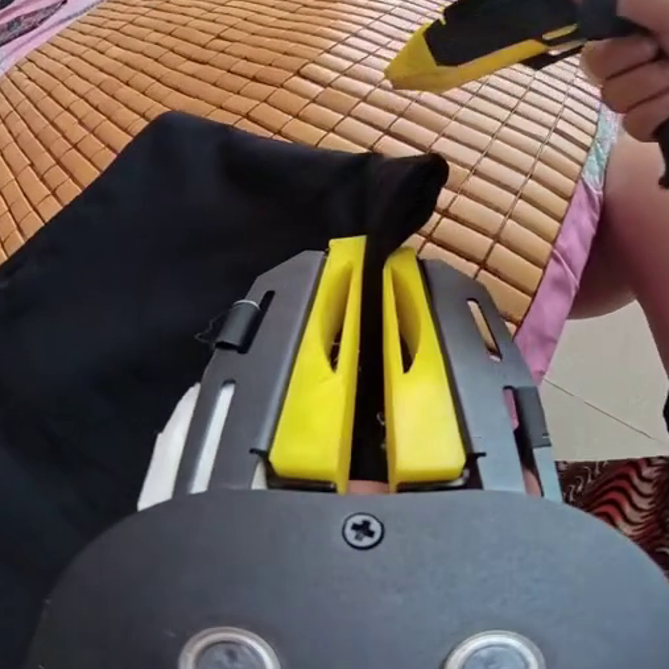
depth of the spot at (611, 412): 0.668 m
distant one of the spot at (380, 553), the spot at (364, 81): the spot at (364, 81)
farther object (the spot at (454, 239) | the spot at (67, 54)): the spot at (67, 54)
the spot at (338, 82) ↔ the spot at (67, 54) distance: 0.464 m
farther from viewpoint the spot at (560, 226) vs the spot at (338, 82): the spot at (338, 82)
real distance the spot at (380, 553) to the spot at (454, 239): 0.213 m
